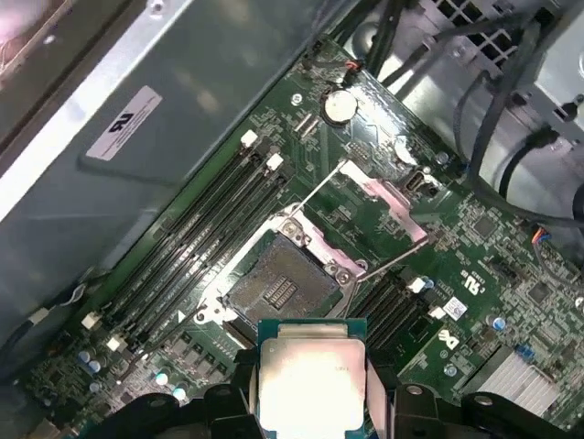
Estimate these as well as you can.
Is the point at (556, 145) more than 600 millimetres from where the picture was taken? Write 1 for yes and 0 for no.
0

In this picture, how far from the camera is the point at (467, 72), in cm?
24.8 centimetres

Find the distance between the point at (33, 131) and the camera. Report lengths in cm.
8.5 centimetres

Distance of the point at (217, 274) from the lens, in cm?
23.6 centimetres

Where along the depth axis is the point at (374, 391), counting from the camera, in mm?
127 millimetres

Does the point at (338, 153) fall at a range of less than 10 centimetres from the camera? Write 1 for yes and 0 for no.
0

